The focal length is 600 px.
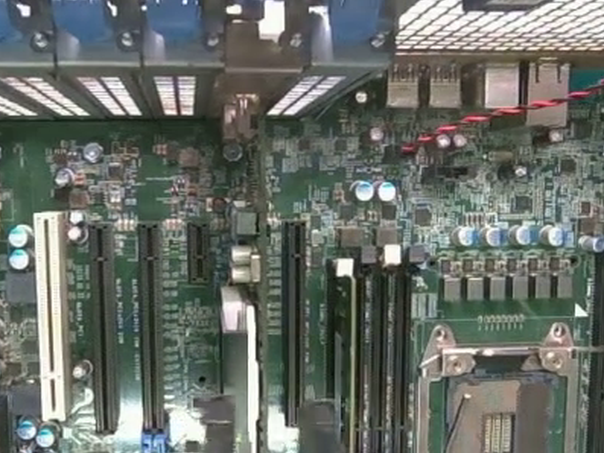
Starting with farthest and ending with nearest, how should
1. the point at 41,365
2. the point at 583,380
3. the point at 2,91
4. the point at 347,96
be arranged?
the point at 583,380 → the point at 347,96 → the point at 41,365 → the point at 2,91

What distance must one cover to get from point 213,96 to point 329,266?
0.335 feet

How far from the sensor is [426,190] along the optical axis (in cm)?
27.2

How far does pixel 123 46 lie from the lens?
14.0cm

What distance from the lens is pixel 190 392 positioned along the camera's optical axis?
0.841 ft

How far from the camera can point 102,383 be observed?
0.247 m

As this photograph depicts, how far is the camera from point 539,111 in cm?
24.7

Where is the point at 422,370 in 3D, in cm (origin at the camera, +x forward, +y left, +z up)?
(27.2, -5.3, -6.4)

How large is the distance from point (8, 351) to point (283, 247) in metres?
0.126

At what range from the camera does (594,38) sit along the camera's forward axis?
0.216 m

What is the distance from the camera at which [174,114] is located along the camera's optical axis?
0.236m

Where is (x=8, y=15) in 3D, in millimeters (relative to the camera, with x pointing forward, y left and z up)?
(125, 64, 46)

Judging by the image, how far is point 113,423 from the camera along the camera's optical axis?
0.249 metres

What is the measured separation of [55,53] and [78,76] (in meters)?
0.014

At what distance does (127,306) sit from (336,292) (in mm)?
89

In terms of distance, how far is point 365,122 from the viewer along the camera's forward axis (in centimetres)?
26.4

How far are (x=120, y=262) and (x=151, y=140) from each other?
5.3 centimetres

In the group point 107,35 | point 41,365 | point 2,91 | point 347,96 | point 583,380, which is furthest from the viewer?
point 583,380

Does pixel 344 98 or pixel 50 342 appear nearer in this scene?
pixel 50 342

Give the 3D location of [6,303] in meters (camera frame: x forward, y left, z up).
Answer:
(0.240, 0.125, -0.032)

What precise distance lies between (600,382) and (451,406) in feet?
0.238

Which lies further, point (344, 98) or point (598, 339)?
point (598, 339)

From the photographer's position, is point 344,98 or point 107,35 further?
point 344,98
